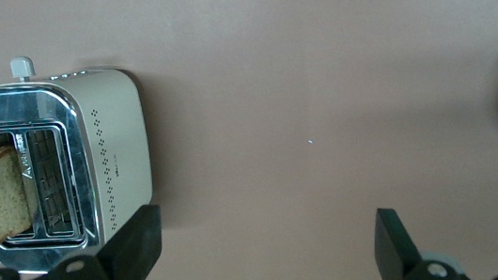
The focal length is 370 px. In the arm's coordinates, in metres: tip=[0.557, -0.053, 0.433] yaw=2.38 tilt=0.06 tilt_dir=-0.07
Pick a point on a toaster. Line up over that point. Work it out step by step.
Toaster: pixel (69, 166)
Where the gripper would land: (296, 95)
Offset right in the picture ≈ -0.278 m
Offset up in the picture ≈ -0.061 m
Picture right, in the arm's axes = (cos(yaw), sin(yaw)) = (cos(2.38), sin(2.38)) = (-0.724, 0.690)
Picture up, in the arm's axes = (-sin(yaw), cos(yaw)) = (-0.690, -0.724)
Move = offset right * picture right + offset up * picture up = -0.278 * (-0.724, 0.690) + (-0.061) * (-0.690, -0.724) = (0.243, -0.148) m
Goal = tip + move = (0.557, -0.053) + (0.243, -0.148) = (0.800, -0.201) m
Distance to move = sqrt(0.243^2 + (-0.148)^2) = 0.285 m
Lined up already (within 0.02 m)? 0.285 >= 0.02, so no
